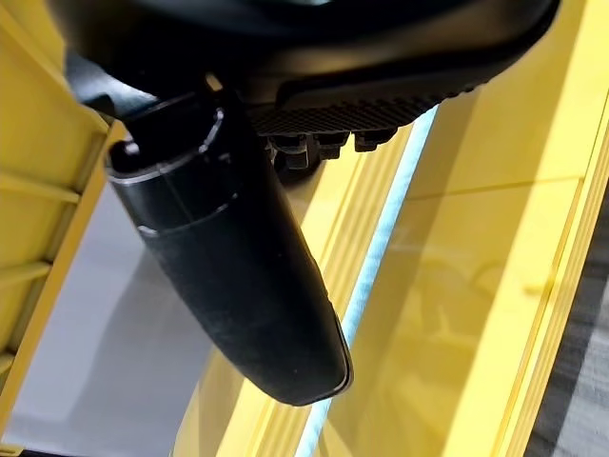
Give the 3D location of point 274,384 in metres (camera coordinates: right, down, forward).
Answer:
(-0.008, 0.041, 0.079)

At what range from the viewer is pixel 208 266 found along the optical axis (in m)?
0.057

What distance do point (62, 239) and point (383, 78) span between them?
0.623 metres

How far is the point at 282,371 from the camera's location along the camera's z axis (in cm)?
7.7

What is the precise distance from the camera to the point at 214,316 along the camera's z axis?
6.5 centimetres

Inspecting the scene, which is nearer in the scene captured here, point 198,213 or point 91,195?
point 198,213

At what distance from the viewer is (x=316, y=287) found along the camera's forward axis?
0.237ft

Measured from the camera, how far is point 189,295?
0.204 ft

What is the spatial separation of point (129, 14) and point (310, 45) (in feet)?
0.086

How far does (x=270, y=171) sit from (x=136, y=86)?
0.087 feet

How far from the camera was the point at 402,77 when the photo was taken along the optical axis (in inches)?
1.99

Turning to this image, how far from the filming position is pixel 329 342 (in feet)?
0.261

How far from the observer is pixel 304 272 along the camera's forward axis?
6.8 centimetres

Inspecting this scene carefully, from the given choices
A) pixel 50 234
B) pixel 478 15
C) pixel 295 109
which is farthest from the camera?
pixel 50 234

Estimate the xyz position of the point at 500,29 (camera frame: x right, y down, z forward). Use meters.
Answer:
(0.030, -0.031, 0.043)

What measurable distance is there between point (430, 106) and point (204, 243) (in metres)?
0.057

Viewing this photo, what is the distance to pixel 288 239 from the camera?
0.063 m

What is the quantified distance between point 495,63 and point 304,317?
0.063 m

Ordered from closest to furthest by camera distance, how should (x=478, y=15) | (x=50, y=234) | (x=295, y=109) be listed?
(x=478, y=15)
(x=295, y=109)
(x=50, y=234)

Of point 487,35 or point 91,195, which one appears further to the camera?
point 91,195

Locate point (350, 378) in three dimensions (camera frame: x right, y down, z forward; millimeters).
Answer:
(15, 46, 93)

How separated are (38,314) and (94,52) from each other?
0.648 m

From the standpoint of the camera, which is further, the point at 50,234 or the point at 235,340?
the point at 50,234
